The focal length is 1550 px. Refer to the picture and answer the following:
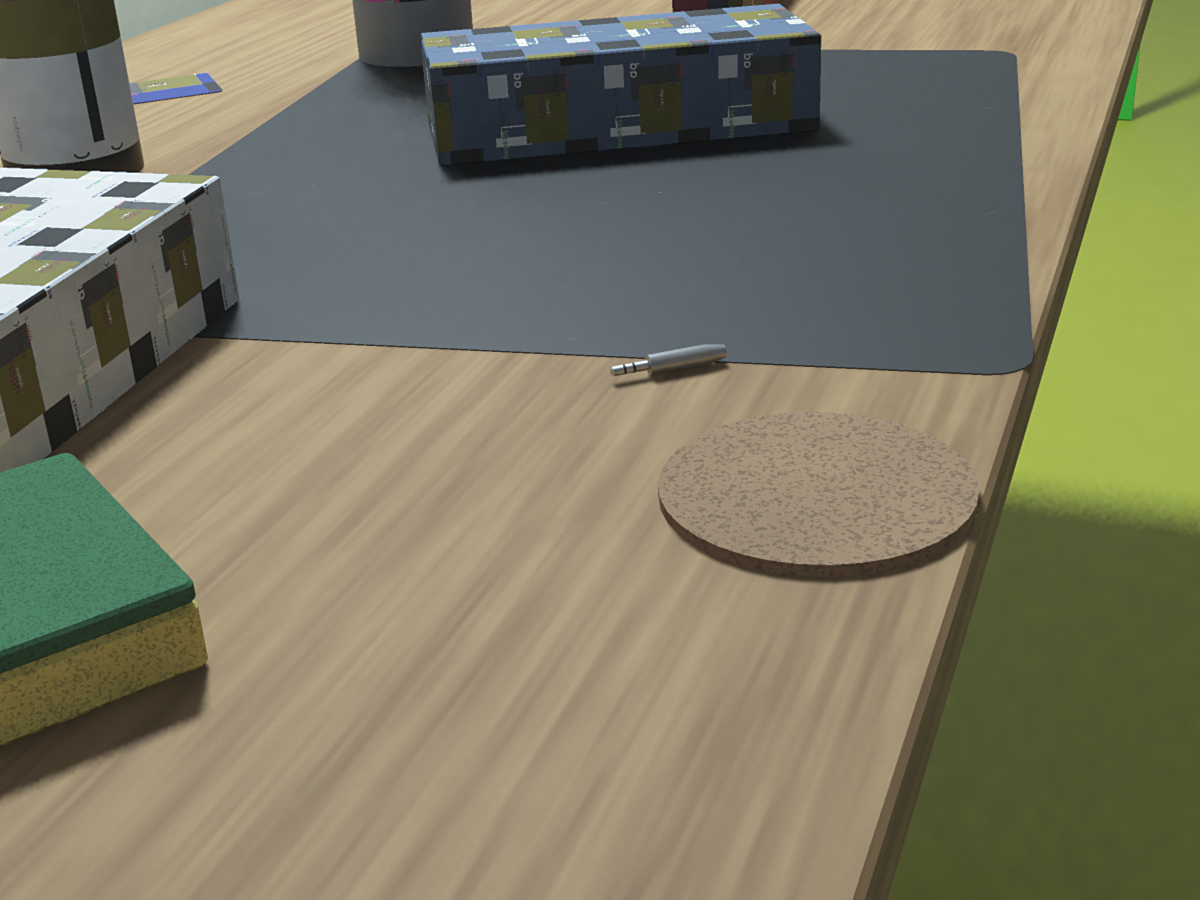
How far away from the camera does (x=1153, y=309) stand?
2.32 metres

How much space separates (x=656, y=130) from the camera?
2.623 feet

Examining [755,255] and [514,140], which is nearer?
[755,255]

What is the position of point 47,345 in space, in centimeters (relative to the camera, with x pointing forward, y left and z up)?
(51.1, 18.2, 3.4)

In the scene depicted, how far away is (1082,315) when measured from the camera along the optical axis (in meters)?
2.31

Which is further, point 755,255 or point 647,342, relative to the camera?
point 755,255

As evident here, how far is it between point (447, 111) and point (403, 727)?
18.34 inches

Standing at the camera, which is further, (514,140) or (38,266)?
(514,140)

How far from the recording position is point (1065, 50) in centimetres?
94.5

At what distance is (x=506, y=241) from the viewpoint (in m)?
0.68

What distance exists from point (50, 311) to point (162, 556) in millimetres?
146

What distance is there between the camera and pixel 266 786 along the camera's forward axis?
36.0 cm

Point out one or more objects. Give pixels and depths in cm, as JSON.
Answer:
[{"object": "box", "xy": [620, 83], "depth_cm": 78.5}]

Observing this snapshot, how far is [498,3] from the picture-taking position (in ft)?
3.78

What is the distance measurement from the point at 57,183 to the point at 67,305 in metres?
0.11

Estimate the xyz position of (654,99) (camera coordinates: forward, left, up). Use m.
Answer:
(0.792, -0.028, 0.179)

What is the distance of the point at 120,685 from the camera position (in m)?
0.39

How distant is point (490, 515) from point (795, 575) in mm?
96
